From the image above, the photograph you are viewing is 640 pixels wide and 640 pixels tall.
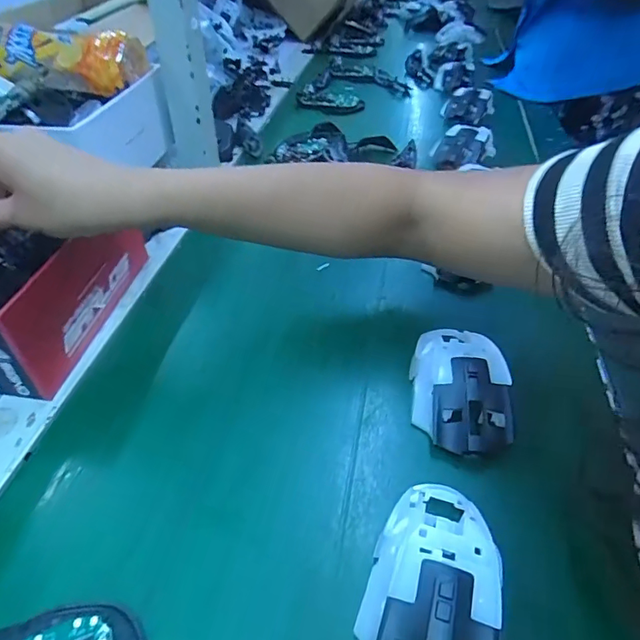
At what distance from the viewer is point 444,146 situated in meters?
0.614

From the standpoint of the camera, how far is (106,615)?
249 millimetres

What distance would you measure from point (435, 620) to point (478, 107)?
69.5 cm

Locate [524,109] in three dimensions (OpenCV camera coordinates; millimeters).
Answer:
(331, -342, 769)

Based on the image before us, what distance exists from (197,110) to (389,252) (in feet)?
1.029

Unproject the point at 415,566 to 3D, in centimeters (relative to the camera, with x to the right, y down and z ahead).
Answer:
(4.8, 12.6, 24.4)

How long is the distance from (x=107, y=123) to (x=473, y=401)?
0.526 m

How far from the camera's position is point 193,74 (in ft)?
1.673

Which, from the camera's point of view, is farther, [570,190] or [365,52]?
[365,52]

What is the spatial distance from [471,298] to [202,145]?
371 mm

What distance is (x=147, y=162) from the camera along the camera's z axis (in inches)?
23.67

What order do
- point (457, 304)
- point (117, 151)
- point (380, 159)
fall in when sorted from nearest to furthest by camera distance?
point (457, 304) < point (117, 151) < point (380, 159)

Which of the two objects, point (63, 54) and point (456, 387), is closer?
point (456, 387)

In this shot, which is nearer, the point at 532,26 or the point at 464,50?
the point at 532,26

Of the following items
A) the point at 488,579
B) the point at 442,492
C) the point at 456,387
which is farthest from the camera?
the point at 456,387

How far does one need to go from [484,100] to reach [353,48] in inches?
17.32

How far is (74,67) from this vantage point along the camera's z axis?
48.0cm

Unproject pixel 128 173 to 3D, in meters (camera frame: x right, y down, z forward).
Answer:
(-0.131, -0.100, 0.316)

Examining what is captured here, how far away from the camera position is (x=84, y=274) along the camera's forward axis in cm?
38.2

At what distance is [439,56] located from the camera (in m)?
0.907

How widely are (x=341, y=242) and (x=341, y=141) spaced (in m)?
0.332

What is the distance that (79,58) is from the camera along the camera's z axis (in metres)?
0.474

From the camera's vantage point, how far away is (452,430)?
1.047 ft
